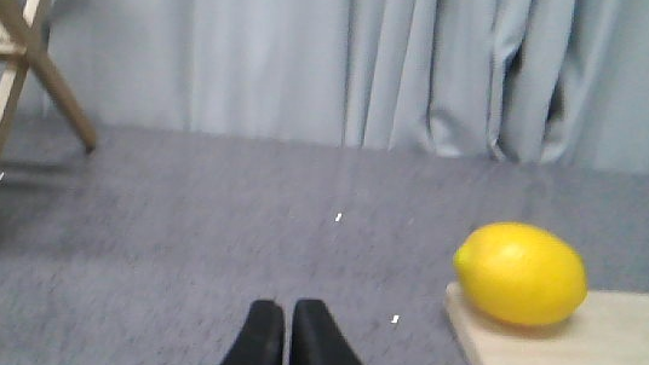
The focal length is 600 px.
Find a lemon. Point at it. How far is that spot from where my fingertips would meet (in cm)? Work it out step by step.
Where the fingertips would meet: at (288, 342), depth ~ 11.6 cm
Lemon: at (522, 274), depth ~ 37.2 cm
Ahead = object depth - fingertip depth = 37.2 - 11.6 = 25.6 cm
Right of the fingertips ~ 14.4 cm
Down from the fingertips ~ 3.0 cm
Total distance = sqrt(ahead**2 + right**2 + down**2) = sqrt(25.6**2 + 14.4**2 + 3.0**2) = 29.5 cm
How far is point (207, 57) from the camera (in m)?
0.732
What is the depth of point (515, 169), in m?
0.736
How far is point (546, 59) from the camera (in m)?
0.697
